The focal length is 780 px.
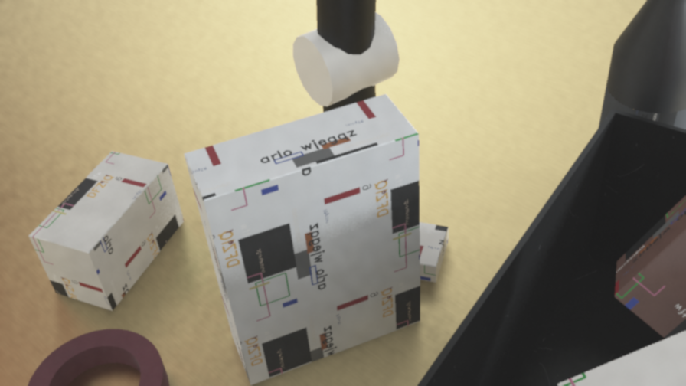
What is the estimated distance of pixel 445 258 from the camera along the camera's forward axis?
0.748 m

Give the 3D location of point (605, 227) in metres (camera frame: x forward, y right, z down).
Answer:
(0.697, 0.236, 0.031)

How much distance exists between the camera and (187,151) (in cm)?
90.4

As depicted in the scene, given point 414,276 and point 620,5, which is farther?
point 620,5

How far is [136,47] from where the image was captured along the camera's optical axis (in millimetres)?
1091

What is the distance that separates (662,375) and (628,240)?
0.982 ft

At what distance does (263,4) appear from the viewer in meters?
1.159

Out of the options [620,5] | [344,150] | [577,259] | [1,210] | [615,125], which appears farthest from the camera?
[620,5]

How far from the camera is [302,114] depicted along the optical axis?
0.942m

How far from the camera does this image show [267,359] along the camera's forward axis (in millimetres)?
642

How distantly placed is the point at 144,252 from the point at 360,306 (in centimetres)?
23.8

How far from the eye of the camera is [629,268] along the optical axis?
496 mm

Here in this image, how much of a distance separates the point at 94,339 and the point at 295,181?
265mm

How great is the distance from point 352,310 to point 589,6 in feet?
2.167

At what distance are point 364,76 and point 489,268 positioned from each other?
225mm

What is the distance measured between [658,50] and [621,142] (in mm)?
78

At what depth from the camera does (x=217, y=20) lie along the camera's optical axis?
1.134m

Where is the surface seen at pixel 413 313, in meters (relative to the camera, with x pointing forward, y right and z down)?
(0.681, 0.062, 0.106)

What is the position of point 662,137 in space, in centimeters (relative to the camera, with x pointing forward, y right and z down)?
(61.0, 25.1, -4.4)

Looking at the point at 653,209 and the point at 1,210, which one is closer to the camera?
the point at 653,209

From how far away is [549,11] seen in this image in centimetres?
108.4

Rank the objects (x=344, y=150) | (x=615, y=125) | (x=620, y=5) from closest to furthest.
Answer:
(x=344, y=150) → (x=615, y=125) → (x=620, y=5)

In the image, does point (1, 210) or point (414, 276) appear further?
point (1, 210)
